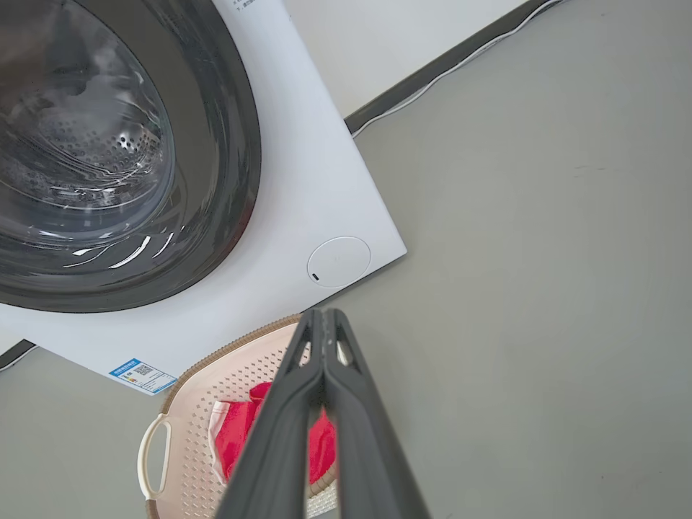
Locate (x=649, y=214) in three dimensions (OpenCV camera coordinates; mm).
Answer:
(377, -55, 467)

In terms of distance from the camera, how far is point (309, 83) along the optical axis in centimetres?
44.2

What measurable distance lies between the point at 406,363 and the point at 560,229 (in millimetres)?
285

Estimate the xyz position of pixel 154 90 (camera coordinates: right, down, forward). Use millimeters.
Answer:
(-194, -172, 358)

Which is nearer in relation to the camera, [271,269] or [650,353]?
[650,353]

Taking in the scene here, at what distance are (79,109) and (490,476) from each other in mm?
606

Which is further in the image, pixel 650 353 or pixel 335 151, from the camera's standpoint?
pixel 335 151

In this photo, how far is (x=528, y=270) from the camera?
0.507 metres

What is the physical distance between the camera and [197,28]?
0.345 meters

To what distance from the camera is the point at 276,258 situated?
1.865ft

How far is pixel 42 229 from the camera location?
45.0 centimetres

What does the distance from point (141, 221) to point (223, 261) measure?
11.4 cm

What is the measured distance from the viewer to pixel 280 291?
0.610 meters

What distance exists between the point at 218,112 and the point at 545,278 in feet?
1.477

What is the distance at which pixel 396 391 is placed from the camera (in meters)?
0.491

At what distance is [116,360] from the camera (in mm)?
584

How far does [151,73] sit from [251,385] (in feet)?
1.403

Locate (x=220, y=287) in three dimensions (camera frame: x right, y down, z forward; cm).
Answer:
(-20.6, 4.5, 56.4)

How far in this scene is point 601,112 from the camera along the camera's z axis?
2.039 ft

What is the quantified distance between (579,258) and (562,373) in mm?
162
